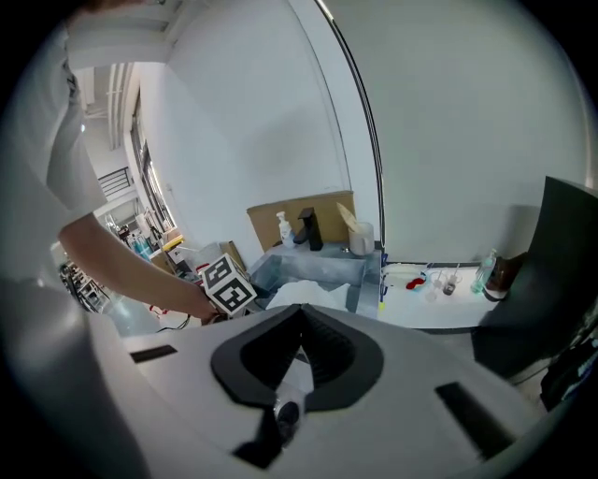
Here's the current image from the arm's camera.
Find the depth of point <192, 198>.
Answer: 113 cm
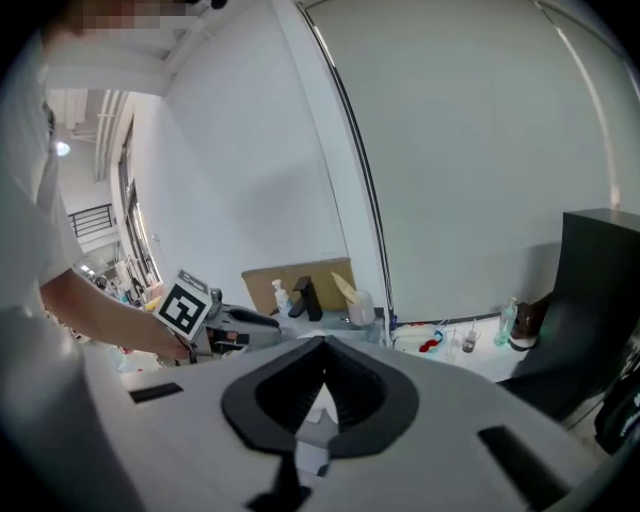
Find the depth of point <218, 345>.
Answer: 21 cm
